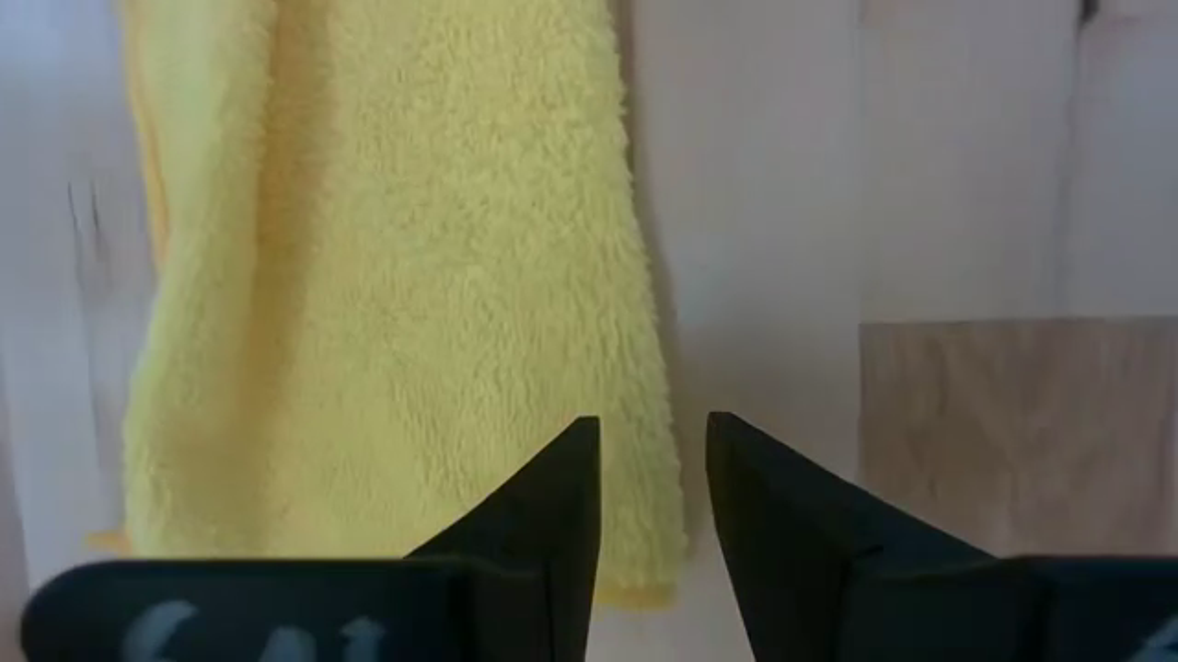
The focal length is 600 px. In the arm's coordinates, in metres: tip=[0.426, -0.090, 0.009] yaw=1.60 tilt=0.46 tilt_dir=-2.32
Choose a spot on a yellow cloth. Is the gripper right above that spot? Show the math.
Yellow cloth: pixel (407, 306)
Spot straight below the gripper: (664, 429)
Offset right in the image ~ -0.059 m
Offset up in the image ~ 0.026 m
Image right, in the arm's axes = (cos(yaw), sin(yaw)) = (cos(1.60), sin(1.60)) = (-0.029, 1.000)
Image up, in the arm's axes = (-sin(yaw), cos(yaw)) = (-1.000, -0.029)
Move = offset right * image right + offset up * image up = -0.059 * (-0.029, 1.000) + 0.026 * (-1.000, -0.029) = (-0.024, -0.060) m
New position = tip + move = (0.426, -0.090) + (-0.024, -0.060) = (0.402, -0.150) m
Distance to move = sqrt((-0.024)**2 + (-0.060)**2) = 0.065 m
Lined up (within 0.02 m)? 0.065 >= 0.02, so no
